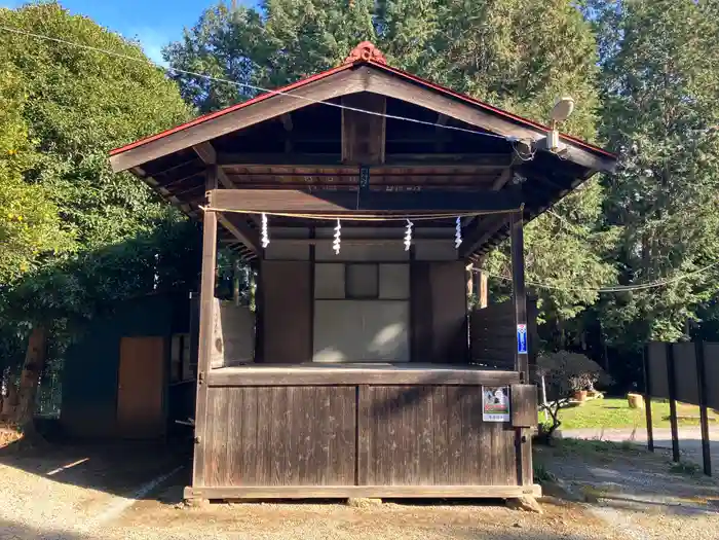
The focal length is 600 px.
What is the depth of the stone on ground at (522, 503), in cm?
636.1
